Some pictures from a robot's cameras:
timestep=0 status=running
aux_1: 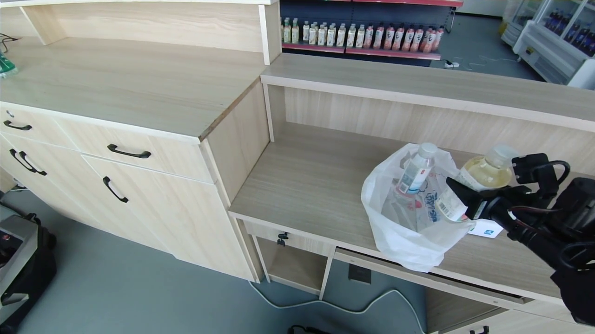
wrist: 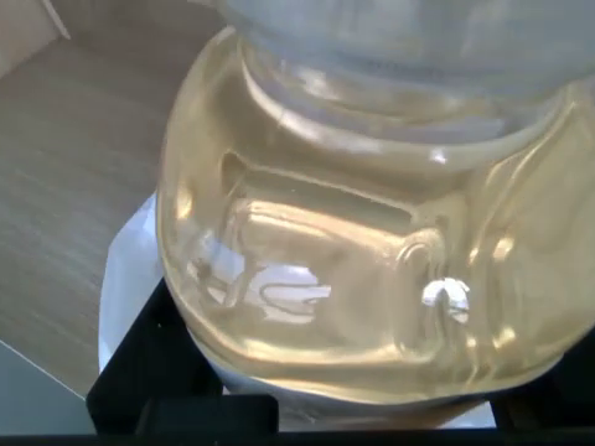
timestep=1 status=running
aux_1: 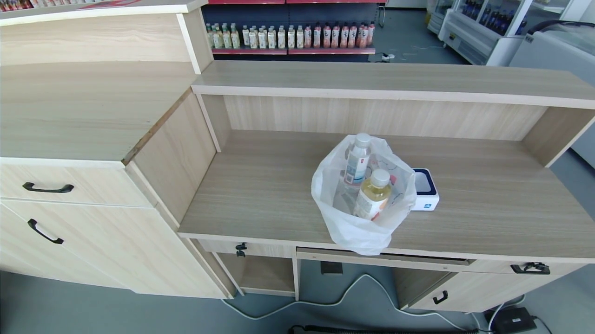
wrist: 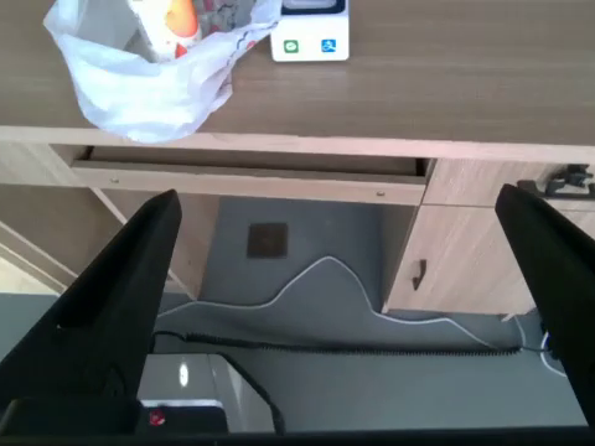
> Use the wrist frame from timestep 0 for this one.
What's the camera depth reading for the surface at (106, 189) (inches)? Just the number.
15.7
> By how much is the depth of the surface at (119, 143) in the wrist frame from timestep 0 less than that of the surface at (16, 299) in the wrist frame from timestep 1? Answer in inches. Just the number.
27.4
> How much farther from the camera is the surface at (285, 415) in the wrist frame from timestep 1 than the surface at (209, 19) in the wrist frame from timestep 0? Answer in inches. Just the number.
15.8
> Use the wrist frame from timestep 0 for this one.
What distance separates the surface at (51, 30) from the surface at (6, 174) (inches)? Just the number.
9.3
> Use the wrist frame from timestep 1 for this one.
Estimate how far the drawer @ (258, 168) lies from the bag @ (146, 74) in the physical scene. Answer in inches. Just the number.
7.9
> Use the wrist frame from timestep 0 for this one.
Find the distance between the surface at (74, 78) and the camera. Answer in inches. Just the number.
20.2
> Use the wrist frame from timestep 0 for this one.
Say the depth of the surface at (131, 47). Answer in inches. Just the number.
21.6
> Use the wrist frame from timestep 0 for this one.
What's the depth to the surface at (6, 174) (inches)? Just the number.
16.4
